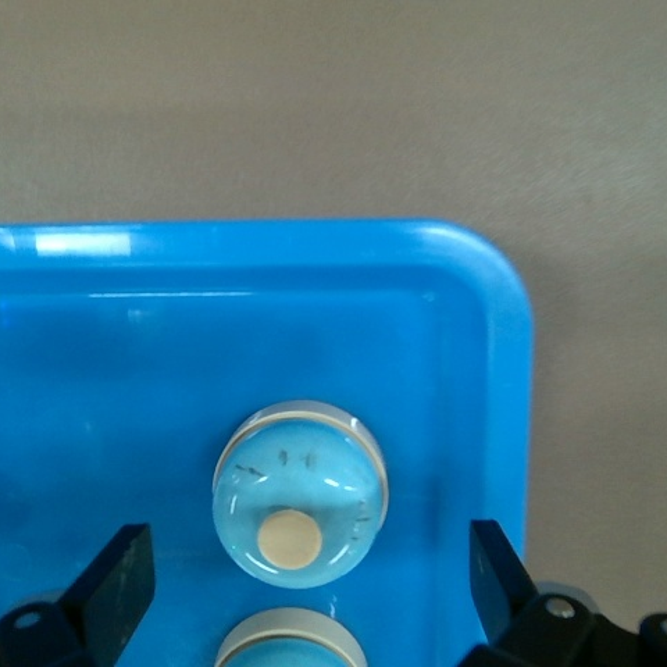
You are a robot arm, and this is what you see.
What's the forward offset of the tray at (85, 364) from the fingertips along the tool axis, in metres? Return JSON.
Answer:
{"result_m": 0.045}
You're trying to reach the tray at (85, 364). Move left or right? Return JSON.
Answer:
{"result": "left"}
